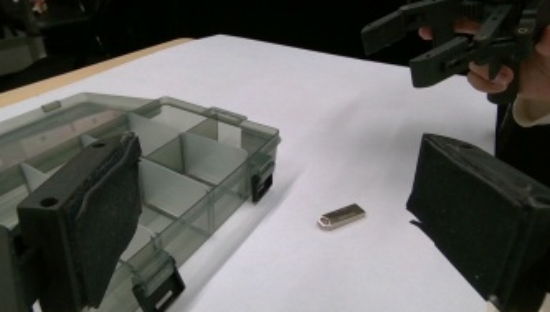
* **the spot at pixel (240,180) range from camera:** 26 centimetres.
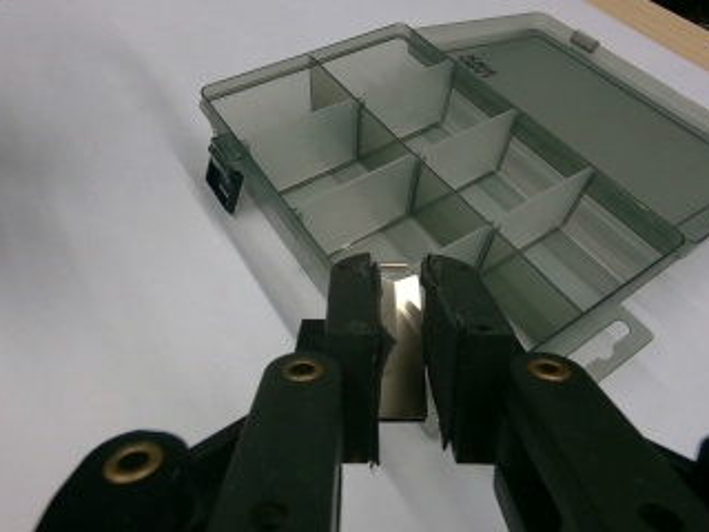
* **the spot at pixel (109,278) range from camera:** 22 centimetres.
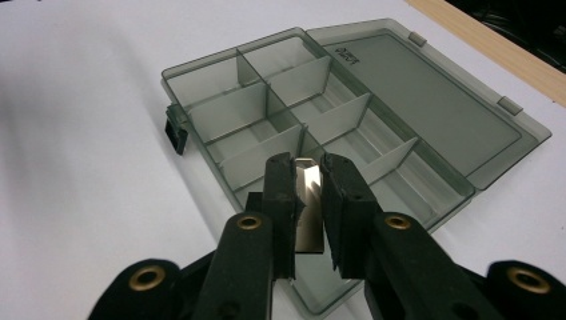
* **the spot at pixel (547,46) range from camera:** 131 centimetres.
